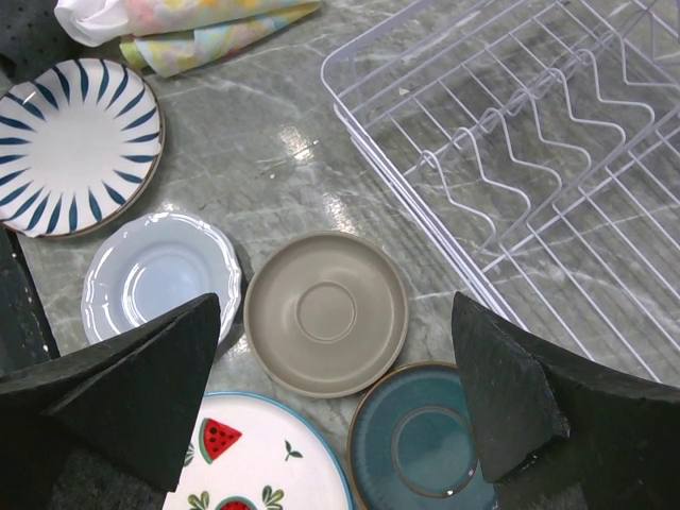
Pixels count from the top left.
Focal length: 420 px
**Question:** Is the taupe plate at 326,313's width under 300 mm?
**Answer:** yes

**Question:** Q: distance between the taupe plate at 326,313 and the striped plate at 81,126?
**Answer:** 330 mm

